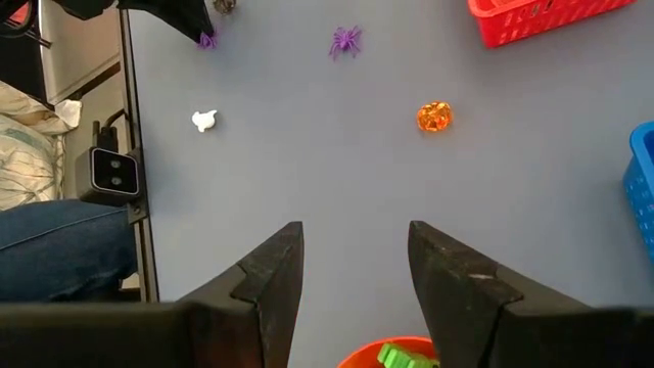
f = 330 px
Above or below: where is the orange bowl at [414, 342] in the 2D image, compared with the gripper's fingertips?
Below.
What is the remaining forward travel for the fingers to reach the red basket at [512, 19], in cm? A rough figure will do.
13 centimetres.
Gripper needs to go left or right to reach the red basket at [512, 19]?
Right.
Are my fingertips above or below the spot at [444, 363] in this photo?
Above.
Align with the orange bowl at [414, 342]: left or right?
Right.
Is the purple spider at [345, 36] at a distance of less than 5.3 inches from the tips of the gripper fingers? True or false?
False.
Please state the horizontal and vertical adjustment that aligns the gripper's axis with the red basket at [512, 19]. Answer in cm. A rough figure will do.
Right: 10 centimetres; up: 8 centimetres.
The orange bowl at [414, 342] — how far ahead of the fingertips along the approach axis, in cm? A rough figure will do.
5 centimetres.
